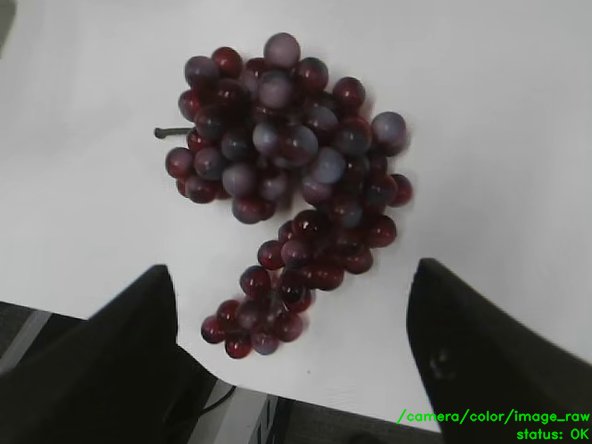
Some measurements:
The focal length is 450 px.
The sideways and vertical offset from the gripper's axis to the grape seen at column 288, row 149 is 0.1 cm left and 0.8 cm up.
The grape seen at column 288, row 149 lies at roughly 21.7 cm from the camera.
